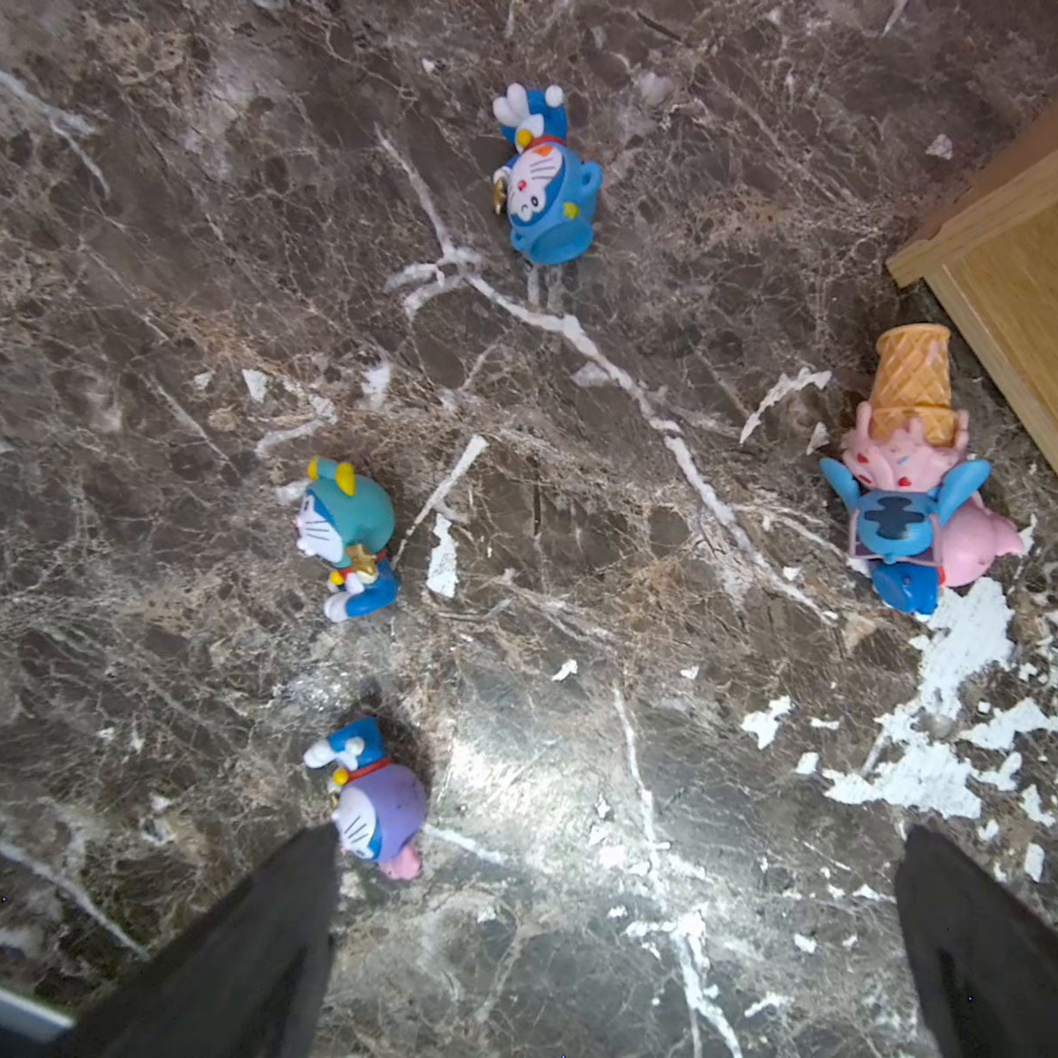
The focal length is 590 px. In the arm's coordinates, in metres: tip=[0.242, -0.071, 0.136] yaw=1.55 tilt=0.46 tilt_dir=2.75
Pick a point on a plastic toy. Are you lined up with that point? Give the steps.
Plastic toy: pixel (546, 185)
Where the gripper would land: (558, 655)
Error right in the picture ≈ -0.005 m
Error up in the picture ≈ 0.145 m
Picture right, in the arm's axes = (cos(yaw), sin(yaw)) = (cos(1.55), sin(1.55)) = (0.021, 1.000)
Picture up, in the arm's axes = (-sin(yaw), cos(yaw)) = (-1.000, 0.021)
Move = error right * picture right + error up * picture up = -0.005 * (0.021, 1.000) + 0.145 * (-1.000, 0.021) = (-0.145, -0.002) m
Target = tip + move = (0.242, -0.071) + (-0.145, -0.002) = (0.097, -0.073) m
Length of the move = sqrt((-0.145)^2 + (-0.002)^2) = 0.145 m
Lined up (within 0.02 m)? 0.145 >= 0.02, so no
